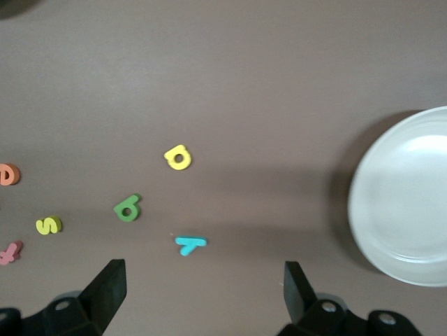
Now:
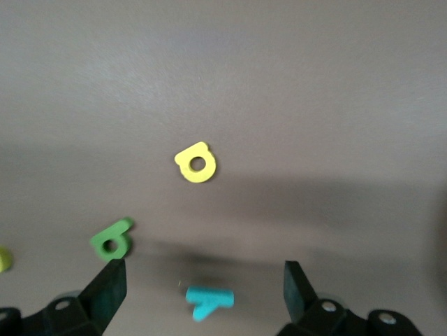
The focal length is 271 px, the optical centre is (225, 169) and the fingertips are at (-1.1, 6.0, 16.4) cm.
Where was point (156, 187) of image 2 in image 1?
[153, 173]
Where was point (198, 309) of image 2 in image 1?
[183, 248]
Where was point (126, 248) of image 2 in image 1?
[137, 212]
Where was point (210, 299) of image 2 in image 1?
[192, 242]
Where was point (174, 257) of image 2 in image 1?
[168, 218]
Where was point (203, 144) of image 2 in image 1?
[182, 146]
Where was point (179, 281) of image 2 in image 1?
[171, 232]
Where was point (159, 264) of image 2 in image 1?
[158, 222]
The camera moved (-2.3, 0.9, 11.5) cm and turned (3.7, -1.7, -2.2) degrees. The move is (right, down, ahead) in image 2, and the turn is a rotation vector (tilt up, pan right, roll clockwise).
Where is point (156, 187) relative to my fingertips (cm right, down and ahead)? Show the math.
Match in image 1: (153, 173)
Lens distortion: small
With the camera's turn undone = (153, 173) rotated by (-3.7, 1.7, 2.2) degrees = (161, 188)
Parallax in x = 161 - 156 = 5 px, too small to triangulate
Estimated depth ≈ 19.5 cm
Right of the camera = (x - centre x) * depth / focal length = (156 - 225) * 19.5 / 271 = -5.0 cm
Down from the camera = (y - centre y) * depth / focal length = (187 - 169) * 19.5 / 271 = 1.3 cm
Offset = (right, down, depth) - fingertips = (-5.0, 1.3, 19.5) - (-1.1, 6.0, 16.4) = (-3.9, -4.7, 3.1) cm
Would the fingertips close on that exact spot? no
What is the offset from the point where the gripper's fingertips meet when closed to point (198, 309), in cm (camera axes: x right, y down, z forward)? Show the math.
Match in image 1: (183, 248)
Lens distortion: small
With the camera's turn undone = (183, 248) rotated by (-3.7, 1.7, 2.2) degrees = (187, 265)
Parallax in y = 265 - 309 = -44 px
Pixels from centre = 265 - 169 = 96 px
Depth = (focal length * move down - pixels from centre * move ahead) / parallax = (271 * 0.9 - 96 * 11.5) / (-44) = (243.9 - 1104) / (-44) = -860.1 / (-44) = 19.5 cm
Right of the camera = (x - centre x) * depth / focal length = (198 - 225) * 19.5 / 271 = -1.9 cm
Down from the camera = (y - centre y) * depth / focal length = (309 - 169) * 19.5 / 271 = 10.1 cm
Offset = (right, down, depth) - fingertips = (-1.9, 10.1, 19.5) - (-1.1, 6.0, 16.4) = (-0.8, 4.1, 3.1) cm
Would the fingertips close on that exact spot? no
